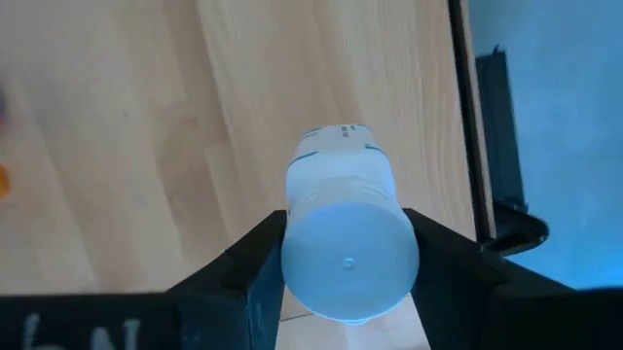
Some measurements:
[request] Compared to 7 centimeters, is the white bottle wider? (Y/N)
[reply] N
